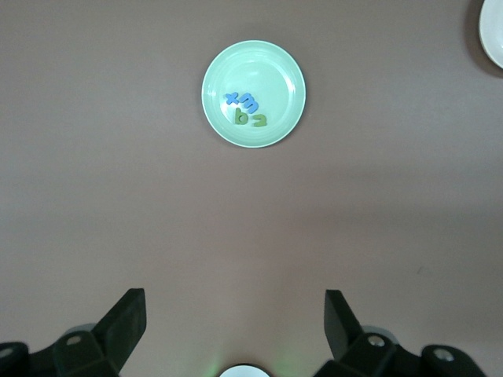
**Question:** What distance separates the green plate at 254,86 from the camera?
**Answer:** 600 millimetres

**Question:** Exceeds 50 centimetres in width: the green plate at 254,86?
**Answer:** no

